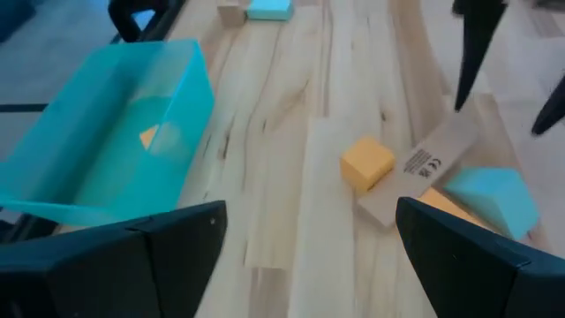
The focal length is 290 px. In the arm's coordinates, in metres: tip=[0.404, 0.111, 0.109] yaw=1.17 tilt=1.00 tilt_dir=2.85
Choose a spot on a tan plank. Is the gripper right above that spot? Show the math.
Tan plank: pixel (432, 163)
Where the gripper would land: (325, 286)
Offset right in the image: about 0.095 m
Offset up in the image: about 0.093 m
Image right, in the arm's axes = (cos(yaw), sin(yaw)) = (cos(1.17), sin(1.17)) = (0.390, 0.921)
Image up, in the arm's axes = (-sin(yaw), cos(yaw)) = (-0.921, 0.390)
Move = offset right * image right + offset up * image up = 0.095 * (0.390, 0.921) + 0.093 * (-0.921, 0.390) = (-0.049, 0.124) m
Goal = tip + move = (0.404, 0.111) + (-0.049, 0.124) = (0.355, 0.235) m
Distance to move = sqrt((-0.049)^2 + 0.124^2) = 0.133 m
Lined up (within 0.02 m)? 0.133 >= 0.02, so no
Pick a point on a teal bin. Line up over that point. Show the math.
Teal bin: pixel (107, 132)
Where the gripper would land: (325, 286)
Offset right in the image: about -0.227 m
Offset up in the image: about 0.161 m
Image right, in the arm's axes = (cos(yaw), sin(yaw)) = (cos(1.17), sin(1.17)) = (0.390, 0.921)
Image up, in the arm's axes = (-sin(yaw), cos(yaw)) = (-0.921, 0.390)
Move = offset right * image right + offset up * image up = -0.227 * (0.390, 0.921) + 0.161 * (-0.921, 0.390) = (-0.237, -0.146) m
Goal = tip + move = (0.404, 0.111) + (-0.237, -0.146) = (0.167, -0.035) m
Distance to move = sqrt((-0.237)^2 + (-0.146)^2) = 0.278 m
Already lined up (within 0.02 m)? 0.278 >= 0.02, so no
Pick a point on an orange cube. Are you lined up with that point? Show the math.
Orange cube: pixel (366, 162)
Where the gripper would land: (325, 286)
Offset right in the image: about 0.038 m
Offset up in the image: about 0.081 m
Image right, in the arm's axes = (cos(yaw), sin(yaw)) = (cos(1.17), sin(1.17)) = (0.390, 0.921)
Image up, in the arm's axes = (-sin(yaw), cos(yaw)) = (-0.921, 0.390)
Move = offset right * image right + offset up * image up = 0.038 * (0.390, 0.921) + 0.081 * (-0.921, 0.390) = (-0.060, 0.067) m
Goal = tip + move = (0.404, 0.111) + (-0.060, 0.067) = (0.344, 0.178) m
Distance to move = sqrt((-0.060)^2 + 0.067^2) = 0.090 m
Lined up (within 0.02 m)? 0.090 >= 0.02, so no
